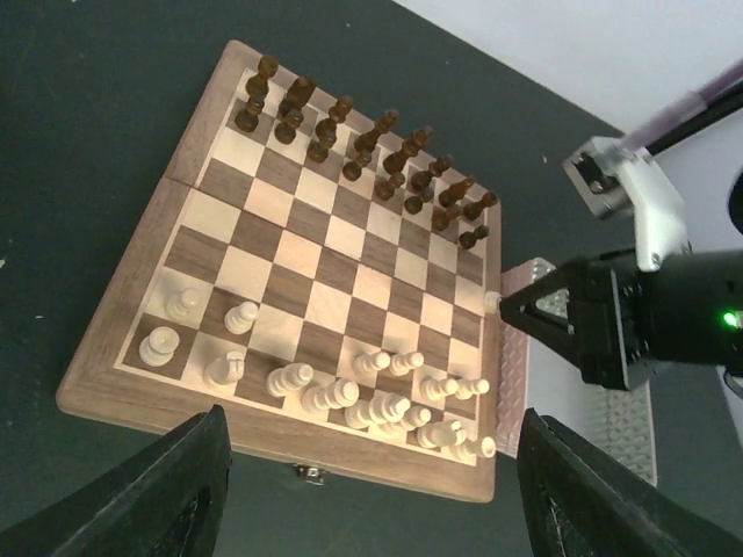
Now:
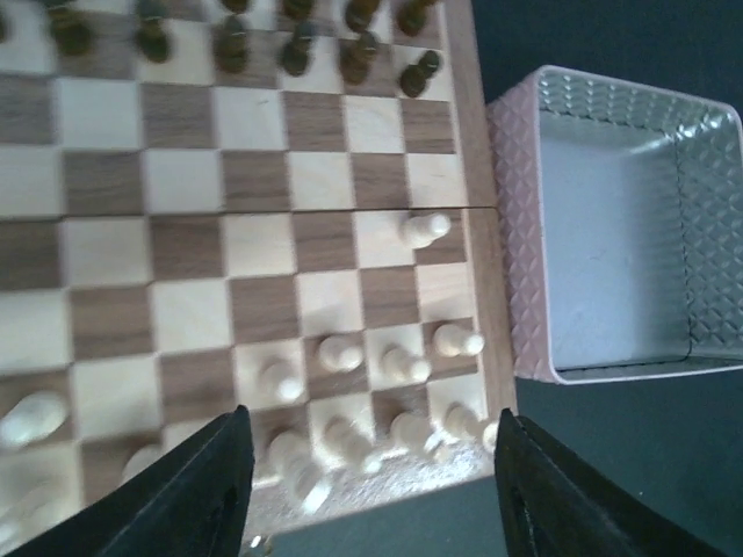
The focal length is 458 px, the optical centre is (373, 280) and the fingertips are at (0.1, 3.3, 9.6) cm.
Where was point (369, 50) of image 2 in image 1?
[449, 216]
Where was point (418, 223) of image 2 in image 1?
[456, 314]
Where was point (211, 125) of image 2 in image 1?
[365, 218]
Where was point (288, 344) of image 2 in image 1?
[373, 348]
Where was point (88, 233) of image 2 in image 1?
[292, 241]
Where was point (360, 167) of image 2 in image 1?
[431, 271]
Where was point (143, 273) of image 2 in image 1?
[311, 273]
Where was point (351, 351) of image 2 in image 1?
[409, 364]
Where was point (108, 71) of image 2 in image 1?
[326, 174]
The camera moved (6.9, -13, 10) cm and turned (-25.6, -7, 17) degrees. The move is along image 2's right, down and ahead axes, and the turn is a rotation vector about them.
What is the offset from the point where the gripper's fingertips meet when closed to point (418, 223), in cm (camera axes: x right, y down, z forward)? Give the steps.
Same point in image 1: (456, 314)
Lens distortion: small
Corrected for the turn = (456, 314) rotated by (25.6, 7, -17) degrees = (499, 62)
Parallax in y = 62 - 223 = -161 px
Pixels from centre = 62 - 280 = -218 px
Depth = (focal length * move down - pixels from centre * move ahead) / parallax = (458 * (-13) - (-218) * 10) / (-161) = (-5954 - (-2180)) / (-161) = -3774 / (-161) = 23.4 cm
Right of the camera = (x - centre x) * depth / focal length = (418 - 373) * 23.4 / 458 = 2.3 cm
Down from the camera = (y - centre y) * depth / focal length = (223 - 280) * 23.4 / 458 = -2.9 cm
Offset = (right, down, depth) - fingertips = (2.3, -2.9, 23.4) - (0.1, 3.3, 9.6) = (2.2, -6.2, 13.8) cm
If I closed now, would that point be between the fingertips? no
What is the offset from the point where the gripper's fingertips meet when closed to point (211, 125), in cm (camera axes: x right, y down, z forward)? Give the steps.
Same point in image 1: (365, 218)
Lens distortion: small
Corrected for the turn = (365, 218) rotated by (25.6, 7, -17) degrees = (369, -21)
Parallax in x = 369 - 211 = 158 px
Pixels from centre = 369 - 373 = -4 px
Depth = (focal length * move right - pixels from centre * move ahead) / parallax = (458 * 6.9 - (-4) * 10) / 158 = (3160.2 - (-40)) / 158 = 3200.2 / 158 = 20.3 cm
Right of the camera = (x - centre x) * depth / focal length = (211 - 373) * 20.3 / 458 = -7.2 cm
Down from the camera = (y - centre y) * depth / focal length = (125 - 280) * 20.3 / 458 = -6.9 cm
Offset = (right, down, depth) - fingertips = (-7.2, -6.9, 20.3) - (0.1, 3.3, 9.6) = (-7.3, -10.2, 10.7) cm
If I closed now, would that point be between the fingertips? no
